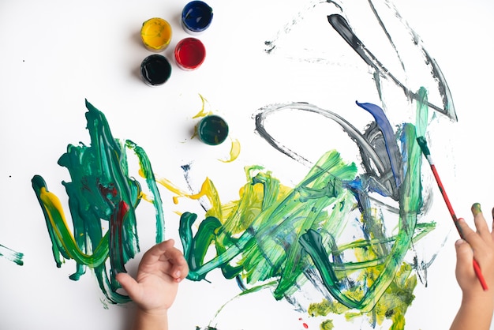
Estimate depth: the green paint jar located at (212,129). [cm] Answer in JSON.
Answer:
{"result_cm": 59.3}
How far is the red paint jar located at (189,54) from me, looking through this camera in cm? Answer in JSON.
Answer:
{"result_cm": 59.5}
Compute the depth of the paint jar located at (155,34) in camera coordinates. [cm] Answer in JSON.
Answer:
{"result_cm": 59.5}
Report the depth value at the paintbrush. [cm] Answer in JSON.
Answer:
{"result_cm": 63.1}
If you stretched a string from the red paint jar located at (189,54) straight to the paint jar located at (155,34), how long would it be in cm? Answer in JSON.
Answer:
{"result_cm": 4.1}
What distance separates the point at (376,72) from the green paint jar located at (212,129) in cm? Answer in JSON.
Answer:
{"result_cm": 20.1}
